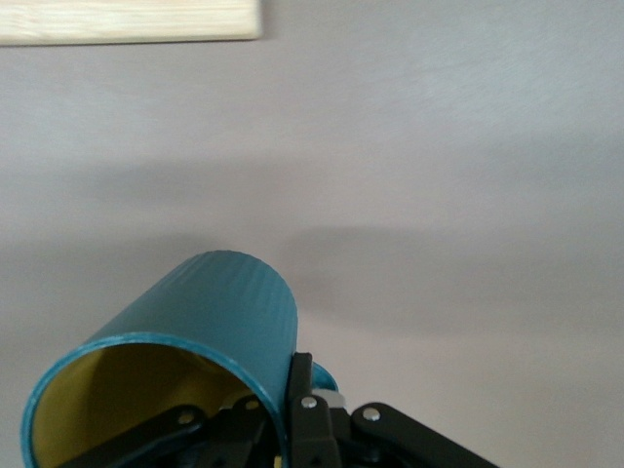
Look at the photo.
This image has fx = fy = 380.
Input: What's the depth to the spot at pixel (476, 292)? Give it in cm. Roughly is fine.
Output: Somewhere near 29 cm.
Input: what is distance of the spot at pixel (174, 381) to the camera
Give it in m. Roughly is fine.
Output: Looks like 0.19 m.
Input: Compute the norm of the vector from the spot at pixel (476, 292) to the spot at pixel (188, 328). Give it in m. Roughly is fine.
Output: Approximately 0.24 m.
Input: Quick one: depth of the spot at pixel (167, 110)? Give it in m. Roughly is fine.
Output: The camera is 0.26 m from the spot at pixel (167, 110).
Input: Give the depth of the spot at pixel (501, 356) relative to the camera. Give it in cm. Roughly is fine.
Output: Roughly 30 cm.
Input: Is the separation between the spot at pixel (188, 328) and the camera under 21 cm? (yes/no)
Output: Yes
